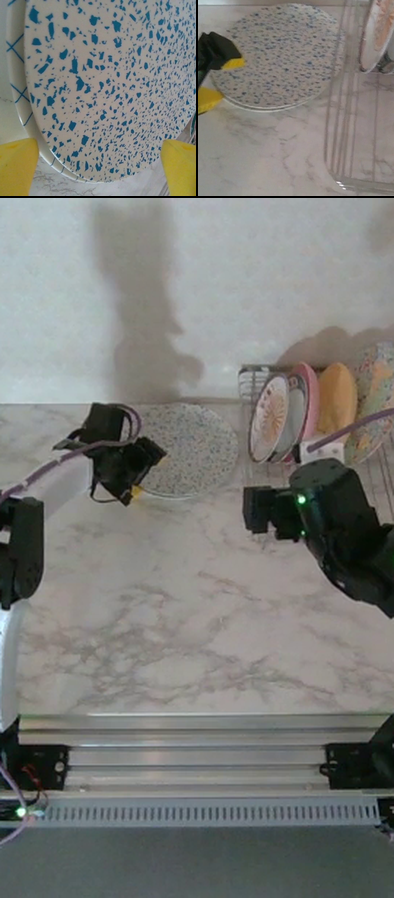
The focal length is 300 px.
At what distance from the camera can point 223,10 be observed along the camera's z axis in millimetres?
673

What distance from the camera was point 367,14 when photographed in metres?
0.519

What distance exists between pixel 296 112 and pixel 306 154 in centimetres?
7.7

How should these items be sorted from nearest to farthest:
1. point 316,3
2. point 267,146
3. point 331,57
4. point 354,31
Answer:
point 267,146
point 331,57
point 354,31
point 316,3

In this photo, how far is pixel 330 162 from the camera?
0.430 m

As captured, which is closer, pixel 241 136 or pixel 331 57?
pixel 241 136

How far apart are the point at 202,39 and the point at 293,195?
9.98 inches

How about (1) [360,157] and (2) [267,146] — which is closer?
(1) [360,157]

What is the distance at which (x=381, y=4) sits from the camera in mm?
486

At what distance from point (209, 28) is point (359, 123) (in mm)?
387

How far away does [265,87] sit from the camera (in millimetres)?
508

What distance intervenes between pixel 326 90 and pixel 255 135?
0.138m

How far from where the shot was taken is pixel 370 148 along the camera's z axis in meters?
0.429

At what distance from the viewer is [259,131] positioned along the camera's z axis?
48.1 centimetres

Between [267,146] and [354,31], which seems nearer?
[267,146]

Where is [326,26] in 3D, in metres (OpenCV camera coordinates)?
(0.060, -0.136, 0.562)

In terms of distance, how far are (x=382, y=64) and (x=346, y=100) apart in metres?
0.091

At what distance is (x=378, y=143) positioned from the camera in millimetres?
432

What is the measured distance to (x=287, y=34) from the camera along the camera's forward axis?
0.571m

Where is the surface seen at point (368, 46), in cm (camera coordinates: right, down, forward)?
(12.2, -8.7, 48.7)

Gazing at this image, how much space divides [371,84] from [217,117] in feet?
0.872

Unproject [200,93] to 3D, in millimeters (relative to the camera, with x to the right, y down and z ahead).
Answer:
(-153, -7, 490)

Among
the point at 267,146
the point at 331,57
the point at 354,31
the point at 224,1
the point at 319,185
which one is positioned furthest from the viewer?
the point at 224,1
